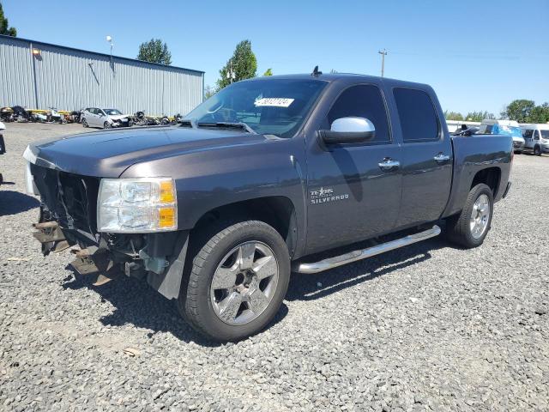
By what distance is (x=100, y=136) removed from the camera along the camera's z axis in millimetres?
3438

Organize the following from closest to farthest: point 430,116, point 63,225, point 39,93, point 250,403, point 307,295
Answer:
point 250,403, point 63,225, point 307,295, point 430,116, point 39,93

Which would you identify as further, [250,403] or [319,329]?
[319,329]

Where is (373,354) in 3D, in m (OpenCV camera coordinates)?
(0.69, 1.03, 3.08)

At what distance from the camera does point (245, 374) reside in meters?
2.78

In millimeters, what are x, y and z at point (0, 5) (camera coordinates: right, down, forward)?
(-29370, -21464, 47281)

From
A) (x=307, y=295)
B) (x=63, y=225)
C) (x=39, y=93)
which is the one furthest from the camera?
(x=39, y=93)

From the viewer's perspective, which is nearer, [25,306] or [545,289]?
[25,306]

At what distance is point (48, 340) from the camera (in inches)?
119

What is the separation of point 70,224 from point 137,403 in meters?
1.36

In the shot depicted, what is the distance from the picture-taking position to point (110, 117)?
1182 inches

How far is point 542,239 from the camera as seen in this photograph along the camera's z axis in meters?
6.38

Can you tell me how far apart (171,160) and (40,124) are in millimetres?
33150

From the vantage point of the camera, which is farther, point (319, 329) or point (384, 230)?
point (384, 230)

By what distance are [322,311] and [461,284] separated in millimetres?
1695

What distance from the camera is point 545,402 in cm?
265

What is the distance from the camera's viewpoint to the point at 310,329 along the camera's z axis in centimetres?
337

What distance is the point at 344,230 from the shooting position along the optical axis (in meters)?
3.74

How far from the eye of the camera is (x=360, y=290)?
164 inches

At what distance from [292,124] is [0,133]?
16.7ft

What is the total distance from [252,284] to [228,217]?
0.53m

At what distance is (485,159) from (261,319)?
12.3 feet

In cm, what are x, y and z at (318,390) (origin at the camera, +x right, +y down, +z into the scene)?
(27, 111, 265)
